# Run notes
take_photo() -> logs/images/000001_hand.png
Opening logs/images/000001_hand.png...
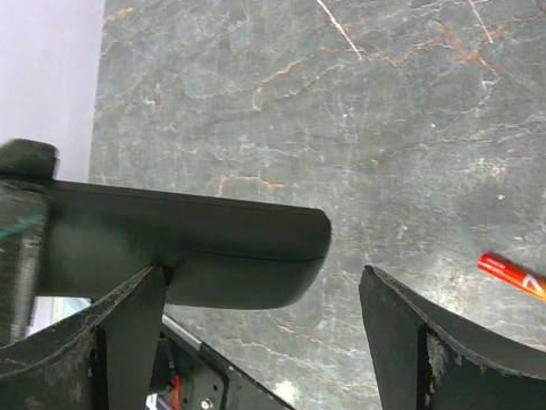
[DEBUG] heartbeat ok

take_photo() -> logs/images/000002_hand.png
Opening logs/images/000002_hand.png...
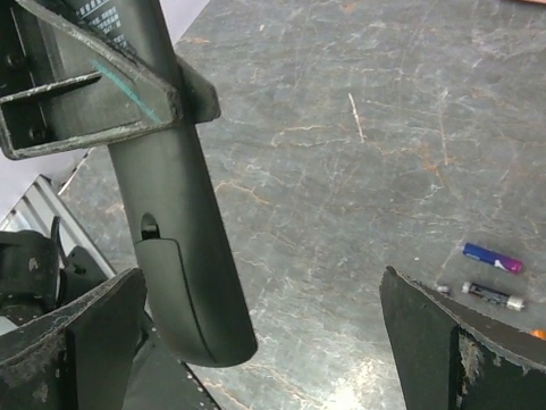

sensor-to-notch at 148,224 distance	17.8 centimeters.
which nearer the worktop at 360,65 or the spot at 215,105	The spot at 215,105.
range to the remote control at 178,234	17.1 centimeters.
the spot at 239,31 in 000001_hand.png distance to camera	41.0 centimeters.
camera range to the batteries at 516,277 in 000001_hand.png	25.2 centimeters.
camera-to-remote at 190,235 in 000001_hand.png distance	14.6 centimeters.
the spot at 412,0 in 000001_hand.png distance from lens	30.1 centimeters.
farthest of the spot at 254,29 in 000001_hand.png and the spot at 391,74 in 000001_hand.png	The spot at 254,29 in 000001_hand.png.
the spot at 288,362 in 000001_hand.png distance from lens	37.9 centimeters.
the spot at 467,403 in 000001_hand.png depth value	7.2 centimeters.
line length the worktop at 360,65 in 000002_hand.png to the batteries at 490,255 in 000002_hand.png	26.3 centimeters.
